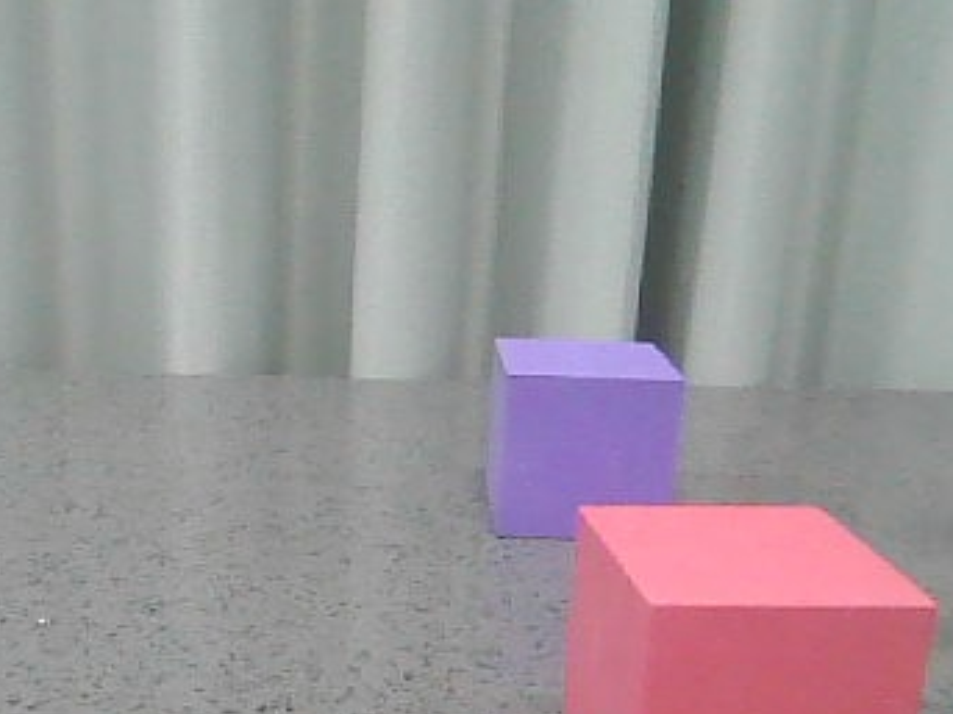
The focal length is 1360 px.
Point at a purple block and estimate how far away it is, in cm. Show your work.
Pixel: (590, 409)
Endpoints: (491, 436), (680, 442)
Size in pixels = sqrt((680 - 491)^2 + (442 - 436)^2) = 189 px
Actual size ≈ 6.5 cm
Distance = focal length * actual size / size in pixels = 1360 * 6.5 / 189 = 46.8 cm
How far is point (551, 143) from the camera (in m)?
0.691
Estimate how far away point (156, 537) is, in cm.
47.6
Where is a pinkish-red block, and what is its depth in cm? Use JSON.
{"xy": [748, 651], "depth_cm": 27.9}
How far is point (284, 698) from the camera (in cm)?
36.3
